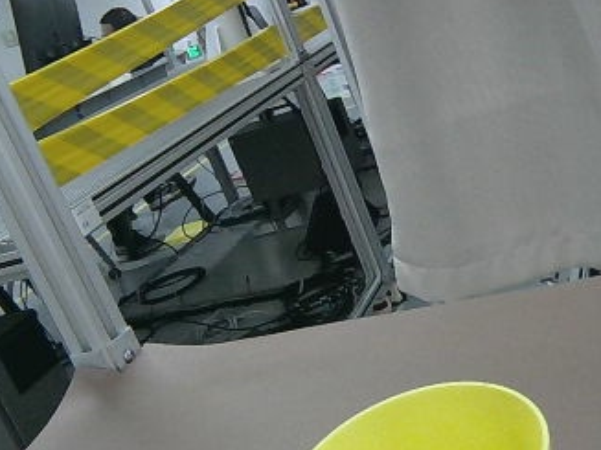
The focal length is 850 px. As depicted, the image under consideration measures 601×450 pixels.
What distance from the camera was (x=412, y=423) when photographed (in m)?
0.27

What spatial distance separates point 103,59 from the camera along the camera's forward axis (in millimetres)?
1718

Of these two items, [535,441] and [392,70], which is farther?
[392,70]

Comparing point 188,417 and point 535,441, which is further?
point 188,417

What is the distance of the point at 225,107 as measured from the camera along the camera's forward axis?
6.577 ft

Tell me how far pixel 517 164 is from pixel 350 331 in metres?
0.60

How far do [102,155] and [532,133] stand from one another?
900 millimetres

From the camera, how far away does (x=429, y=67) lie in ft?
3.49

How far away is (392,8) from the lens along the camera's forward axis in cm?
104.5

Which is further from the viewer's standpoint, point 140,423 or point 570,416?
point 140,423

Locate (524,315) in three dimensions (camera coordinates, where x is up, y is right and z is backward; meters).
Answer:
(-0.051, 0.126, -0.471)

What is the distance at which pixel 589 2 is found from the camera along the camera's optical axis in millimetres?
881

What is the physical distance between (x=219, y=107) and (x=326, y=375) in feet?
5.11

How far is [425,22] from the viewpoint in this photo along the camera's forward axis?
104.7cm

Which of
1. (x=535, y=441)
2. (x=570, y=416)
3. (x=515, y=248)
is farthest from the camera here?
(x=515, y=248)

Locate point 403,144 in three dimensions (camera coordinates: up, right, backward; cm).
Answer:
(10.4, 13.2, -108.6)

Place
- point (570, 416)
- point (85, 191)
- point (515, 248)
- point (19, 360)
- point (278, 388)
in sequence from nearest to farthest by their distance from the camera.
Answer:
point (570, 416) < point (278, 388) < point (515, 248) < point (85, 191) < point (19, 360)

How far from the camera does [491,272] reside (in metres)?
1.12

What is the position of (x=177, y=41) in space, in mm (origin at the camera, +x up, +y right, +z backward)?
(412, -273, -1938)

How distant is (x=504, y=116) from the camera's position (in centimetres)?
105.7

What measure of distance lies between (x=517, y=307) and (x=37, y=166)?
1.060ft

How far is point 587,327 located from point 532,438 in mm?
211

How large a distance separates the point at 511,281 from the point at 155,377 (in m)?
0.65
